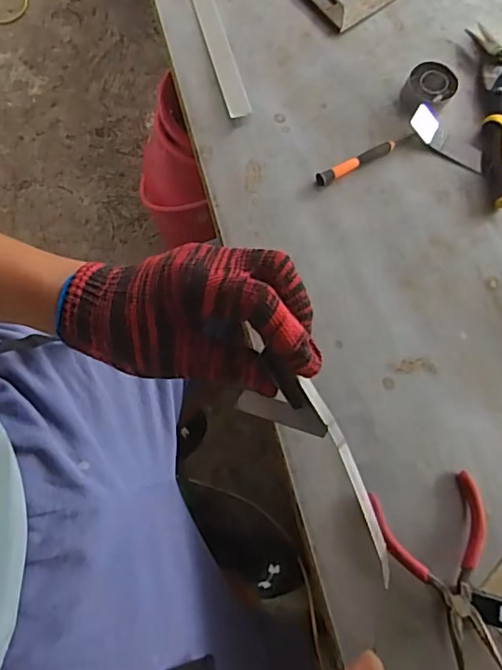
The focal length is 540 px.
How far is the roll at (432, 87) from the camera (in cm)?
61.6
